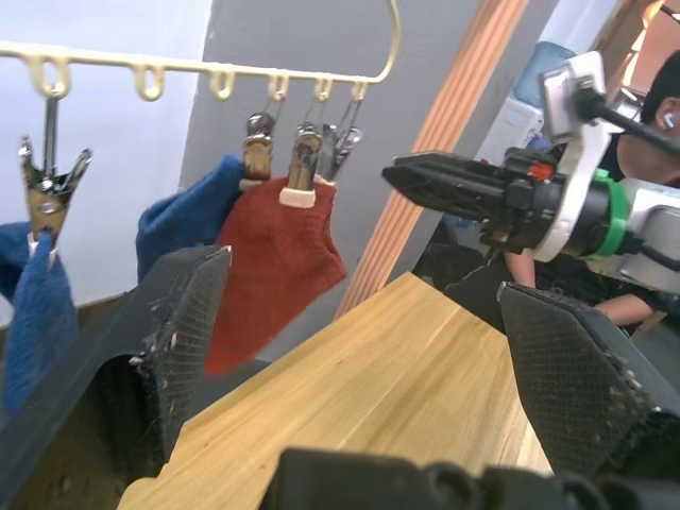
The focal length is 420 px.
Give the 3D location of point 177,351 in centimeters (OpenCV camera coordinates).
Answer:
(-2.6, 1.6, 6.8)

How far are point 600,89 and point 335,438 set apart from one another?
318mm

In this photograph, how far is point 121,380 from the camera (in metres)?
0.061

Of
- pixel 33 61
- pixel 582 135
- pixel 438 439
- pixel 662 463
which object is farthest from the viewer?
pixel 438 439

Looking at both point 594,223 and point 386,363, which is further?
point 386,363

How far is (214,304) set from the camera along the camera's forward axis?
3.56 inches

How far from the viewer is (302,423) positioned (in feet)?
1.193

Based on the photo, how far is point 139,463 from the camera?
0.070m

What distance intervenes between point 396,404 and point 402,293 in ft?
0.668

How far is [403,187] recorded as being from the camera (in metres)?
0.252

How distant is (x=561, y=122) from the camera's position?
8.67 inches

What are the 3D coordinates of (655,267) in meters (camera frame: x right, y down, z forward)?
(0.187, 0.007, 0.236)

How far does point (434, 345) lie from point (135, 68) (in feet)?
1.429

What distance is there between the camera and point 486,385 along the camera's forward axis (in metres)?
0.466

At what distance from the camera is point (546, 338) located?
0.281ft

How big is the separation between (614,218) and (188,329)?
248 millimetres

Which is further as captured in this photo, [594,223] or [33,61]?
[594,223]
